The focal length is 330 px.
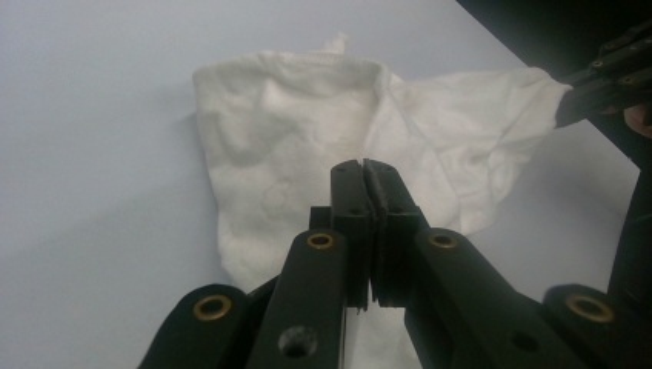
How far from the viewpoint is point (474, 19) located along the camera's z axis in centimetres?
44.4

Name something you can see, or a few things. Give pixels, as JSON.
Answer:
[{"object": "cloth", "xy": [291, 154]}]

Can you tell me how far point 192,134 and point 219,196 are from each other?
0.149 feet

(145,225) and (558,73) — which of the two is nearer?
(145,225)

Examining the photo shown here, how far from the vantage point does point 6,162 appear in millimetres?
159

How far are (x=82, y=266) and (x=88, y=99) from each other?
0.098 meters

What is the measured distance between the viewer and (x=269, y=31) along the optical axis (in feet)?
0.904

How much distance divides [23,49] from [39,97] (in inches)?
1.40

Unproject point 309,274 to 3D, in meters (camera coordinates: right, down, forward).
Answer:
(-0.003, 0.017, 0.065)

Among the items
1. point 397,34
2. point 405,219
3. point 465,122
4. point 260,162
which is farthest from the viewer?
point 397,34

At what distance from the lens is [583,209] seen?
328 mm

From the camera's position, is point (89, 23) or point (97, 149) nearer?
point (97, 149)

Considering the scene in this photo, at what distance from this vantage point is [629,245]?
0.334m

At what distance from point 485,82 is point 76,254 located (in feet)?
0.828

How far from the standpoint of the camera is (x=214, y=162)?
0.196 metres

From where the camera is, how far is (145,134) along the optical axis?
0.192m

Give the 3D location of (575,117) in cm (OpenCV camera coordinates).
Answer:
(17.1, -4.6, 22.7)

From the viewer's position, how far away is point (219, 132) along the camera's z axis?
0.198 m
